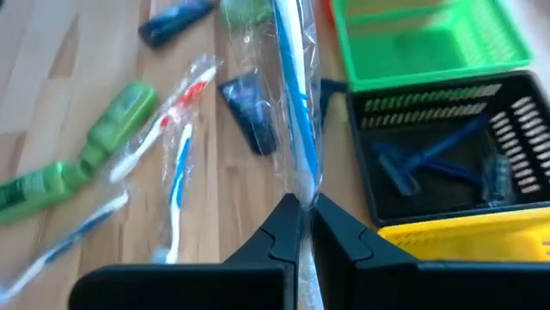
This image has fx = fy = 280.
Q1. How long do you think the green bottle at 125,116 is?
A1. 10.1 cm

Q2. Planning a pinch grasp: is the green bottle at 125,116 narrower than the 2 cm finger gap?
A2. no

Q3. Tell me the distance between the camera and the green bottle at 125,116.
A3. 28.0 cm

